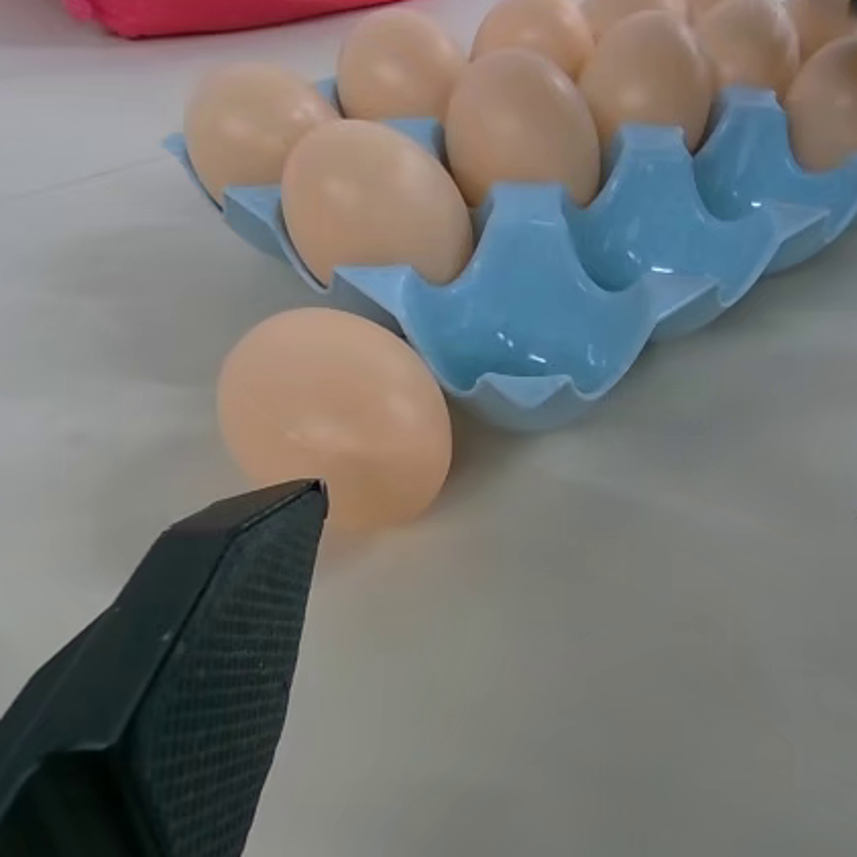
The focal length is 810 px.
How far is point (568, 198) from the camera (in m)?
0.201
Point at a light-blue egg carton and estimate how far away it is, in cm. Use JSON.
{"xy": [566, 290], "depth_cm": 19.2}
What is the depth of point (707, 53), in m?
0.260
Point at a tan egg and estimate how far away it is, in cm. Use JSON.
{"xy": [367, 198], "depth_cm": 18.0}
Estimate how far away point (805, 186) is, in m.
0.239
